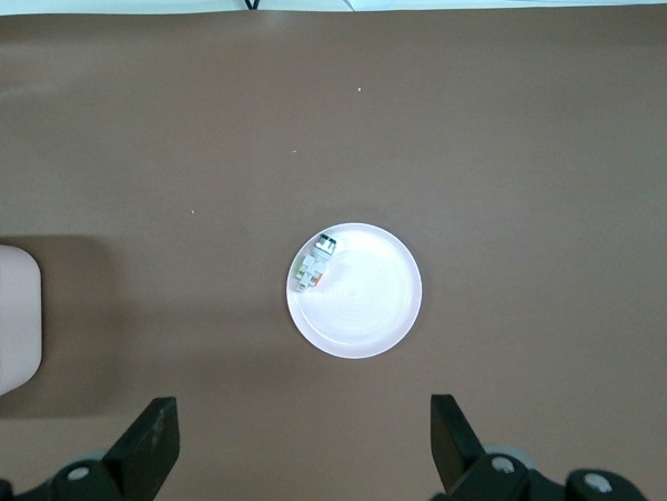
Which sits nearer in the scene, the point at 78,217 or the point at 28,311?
the point at 28,311

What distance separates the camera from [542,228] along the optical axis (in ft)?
1.975

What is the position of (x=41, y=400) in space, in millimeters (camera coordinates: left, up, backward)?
(416, -214, -607)

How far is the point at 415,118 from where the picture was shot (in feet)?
1.996

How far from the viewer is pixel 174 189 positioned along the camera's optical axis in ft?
2.005

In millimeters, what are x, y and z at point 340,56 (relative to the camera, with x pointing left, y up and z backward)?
(-10, 279, -612)

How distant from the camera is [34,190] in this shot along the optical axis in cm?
61.4

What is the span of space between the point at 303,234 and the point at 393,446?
320 millimetres

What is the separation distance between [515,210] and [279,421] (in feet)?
1.459

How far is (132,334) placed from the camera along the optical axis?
1.992 ft

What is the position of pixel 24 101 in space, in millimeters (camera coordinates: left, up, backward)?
(450, 217, -618)

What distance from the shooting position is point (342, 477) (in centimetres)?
59.7

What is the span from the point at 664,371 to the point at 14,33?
1047mm

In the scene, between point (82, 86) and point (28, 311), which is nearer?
point (28, 311)

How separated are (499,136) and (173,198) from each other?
473mm

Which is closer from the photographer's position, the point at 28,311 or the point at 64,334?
the point at 28,311

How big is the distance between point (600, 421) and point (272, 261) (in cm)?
50.9

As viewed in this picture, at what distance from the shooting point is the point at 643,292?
598mm

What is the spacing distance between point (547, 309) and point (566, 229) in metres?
0.116

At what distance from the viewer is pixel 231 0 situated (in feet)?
2.024

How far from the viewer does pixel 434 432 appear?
0.143 m
